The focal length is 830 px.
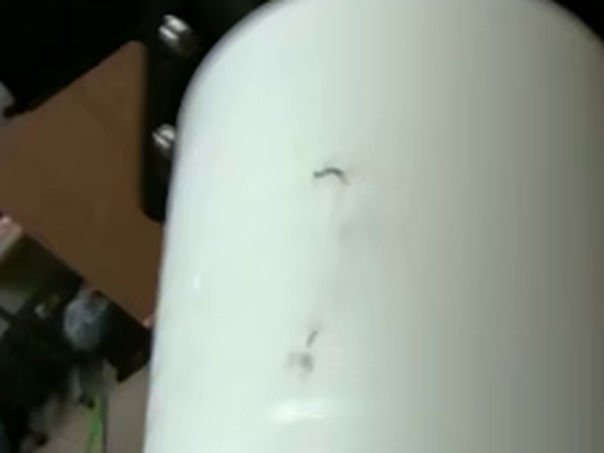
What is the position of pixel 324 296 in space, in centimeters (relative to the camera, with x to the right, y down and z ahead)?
(0.3, 0.8, 9.1)

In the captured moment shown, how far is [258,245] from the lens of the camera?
3.83 inches

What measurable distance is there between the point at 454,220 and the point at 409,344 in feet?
0.051

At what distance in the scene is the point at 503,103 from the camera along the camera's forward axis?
0.095 m

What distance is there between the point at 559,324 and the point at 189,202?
48 mm

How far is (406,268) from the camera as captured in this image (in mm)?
90

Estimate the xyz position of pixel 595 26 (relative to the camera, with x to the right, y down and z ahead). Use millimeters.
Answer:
(64, -43, 177)

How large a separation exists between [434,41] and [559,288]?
0.031 meters

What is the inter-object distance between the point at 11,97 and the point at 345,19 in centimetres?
19.6

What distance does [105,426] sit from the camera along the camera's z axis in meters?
3.251

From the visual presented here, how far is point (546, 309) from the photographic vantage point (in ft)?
0.289

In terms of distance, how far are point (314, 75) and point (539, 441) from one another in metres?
0.047

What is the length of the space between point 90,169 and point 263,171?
2.662 feet

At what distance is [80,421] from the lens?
3.294 m

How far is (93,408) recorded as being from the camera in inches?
132.75

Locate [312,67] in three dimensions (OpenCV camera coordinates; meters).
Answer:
(0.002, -0.018, 0.096)

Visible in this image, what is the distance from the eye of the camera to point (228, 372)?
91 millimetres

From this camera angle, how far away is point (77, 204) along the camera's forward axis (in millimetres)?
896
